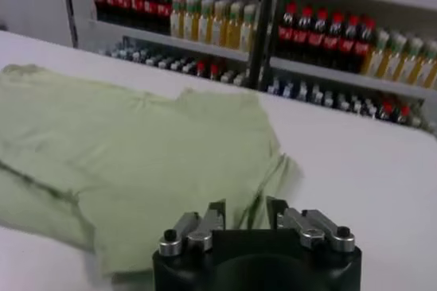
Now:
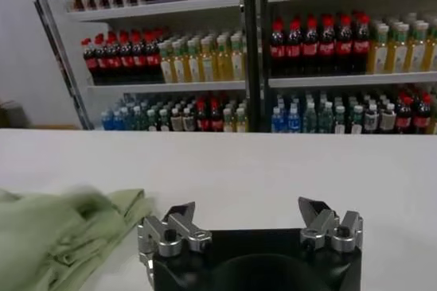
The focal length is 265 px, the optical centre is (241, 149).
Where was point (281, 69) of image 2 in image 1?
[284, 51]
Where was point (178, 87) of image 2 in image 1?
[182, 44]
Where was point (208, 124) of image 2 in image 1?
hidden
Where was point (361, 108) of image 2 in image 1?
[347, 106]
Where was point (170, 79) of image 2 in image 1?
[176, 33]
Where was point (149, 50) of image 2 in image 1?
[161, 0]
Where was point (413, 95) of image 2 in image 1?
[394, 105]
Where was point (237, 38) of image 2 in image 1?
[250, 11]
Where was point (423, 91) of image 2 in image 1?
[404, 104]
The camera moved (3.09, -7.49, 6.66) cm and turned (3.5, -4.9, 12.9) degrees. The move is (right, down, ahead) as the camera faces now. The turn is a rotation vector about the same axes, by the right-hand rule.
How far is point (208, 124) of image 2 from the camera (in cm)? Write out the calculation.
In image 1: hidden, so can't triangulate
Depth ≈ 138.3 cm
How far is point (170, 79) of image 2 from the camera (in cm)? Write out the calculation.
In image 1: (176, 33)
Lens distortion: small
With the camera's turn undone = (176, 33) rotated by (-3.5, 4.9, -12.9) degrees = (179, 68)
Shift in y = 68 − 79 = -11 px
Pixels from centre = 68 − 149 = -81 px
Depth = (focal length × move down − pixels from centre × move ahead) / shift = (265 × (-7.49) − (-81) × 6.66) / (-11) = (-1984.85 − (-539.46)) / (-11) = -1445.39 / (-11) = 131.4 cm
